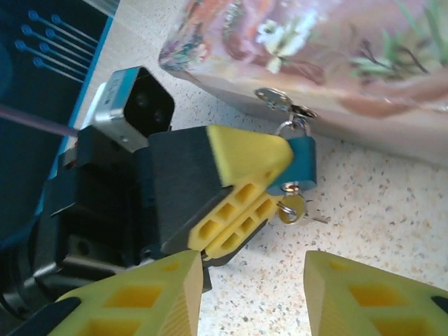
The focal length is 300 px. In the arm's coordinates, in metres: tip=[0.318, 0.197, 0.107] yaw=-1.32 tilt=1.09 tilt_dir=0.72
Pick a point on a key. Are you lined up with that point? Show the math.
Key: pixel (292, 207)
Where the gripper would land, going straight down: (284, 269)
Gap right in the image: about -0.009 m, after correcting for the viewing angle (in raw pixels, the point is right of the landing spot)
Gap up in the image: about 0.029 m
Image right, in the arm's axes = (cos(yaw), sin(yaw)) = (cos(-1.32), sin(-1.32)) = (0.248, -0.969)
Image up, in the arm's axes = (-sin(yaw), cos(yaw)) = (0.969, 0.248)
Move = gap right * image right + gap up * image up = -0.009 * (0.248, -0.969) + 0.029 * (0.969, 0.248) = (0.026, 0.016) m
Target = tip + move = (0.318, 0.197) + (0.026, 0.016) = (0.344, 0.213) m
Length of the move = sqrt(0.026^2 + 0.016^2) = 0.031 m
Lined up (within 0.02 m)? 0.031 >= 0.02, so no
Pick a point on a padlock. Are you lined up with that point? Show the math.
Padlock: pixel (299, 162)
Where the gripper would land, going straight down: (284, 269)
Gap right in the image: about -0.002 m
Gap up in the image: about 0.048 m
Image right, in the arm's axes = (cos(yaw), sin(yaw)) = (cos(-1.32), sin(-1.32)) = (0.248, -0.969)
Image up, in the arm's axes = (-sin(yaw), cos(yaw)) = (0.969, 0.248)
Move = gap right * image right + gap up * image up = -0.002 * (0.248, -0.969) + 0.048 * (0.969, 0.248) = (0.046, 0.014) m
Target = tip + move = (0.318, 0.197) + (0.046, 0.014) = (0.364, 0.211) m
Length of the move = sqrt(0.046^2 + 0.014^2) = 0.048 m
Lined up (within 0.02 m)? 0.048 >= 0.02, so no
